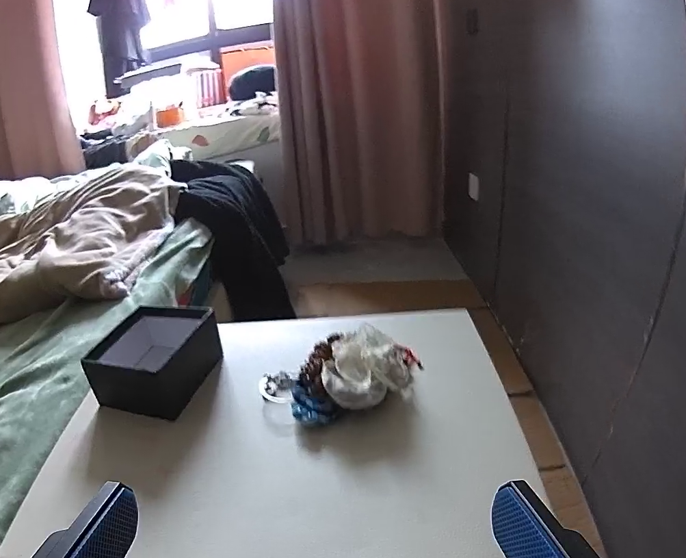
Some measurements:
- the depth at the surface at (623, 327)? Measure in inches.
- ~24.9 in.
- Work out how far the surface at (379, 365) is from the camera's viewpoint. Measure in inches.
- ~14.6 in.
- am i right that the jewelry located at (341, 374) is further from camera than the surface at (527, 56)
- No.
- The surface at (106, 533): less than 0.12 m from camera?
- Yes.
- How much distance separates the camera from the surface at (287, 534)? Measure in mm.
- ~247 mm.
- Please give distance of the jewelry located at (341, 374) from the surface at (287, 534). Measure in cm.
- ~14.7 cm.
